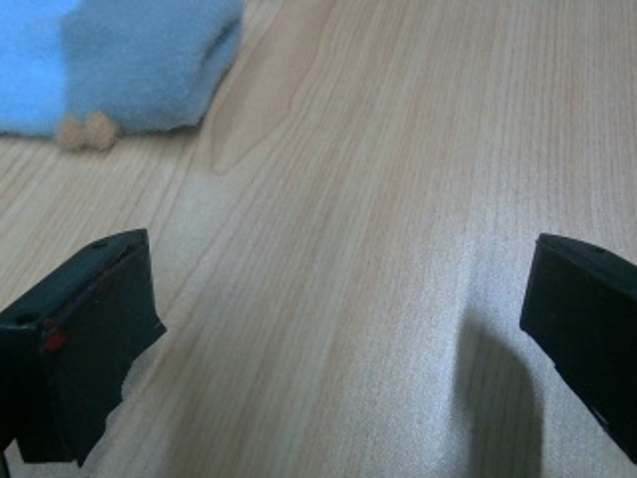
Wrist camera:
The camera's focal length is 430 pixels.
**Question:** Can you see a small tan tuft? Write 1 for yes and 0 for no.
**Answer:** 1

**Question:** I want to know how far the point at x=60, y=84 is from the camera. Tell me briefly.
**Answer:** About 0.134m.

